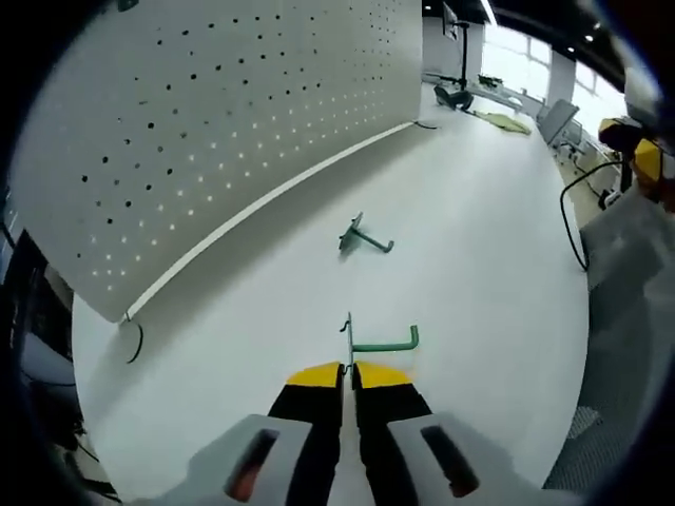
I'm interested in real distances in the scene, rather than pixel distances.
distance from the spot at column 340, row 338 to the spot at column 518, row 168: 476 millimetres.
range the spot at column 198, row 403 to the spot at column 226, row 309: 88 millimetres.
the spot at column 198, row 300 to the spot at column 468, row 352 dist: 240 millimetres.
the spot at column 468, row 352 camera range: 138 millimetres.
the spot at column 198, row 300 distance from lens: 180 millimetres.
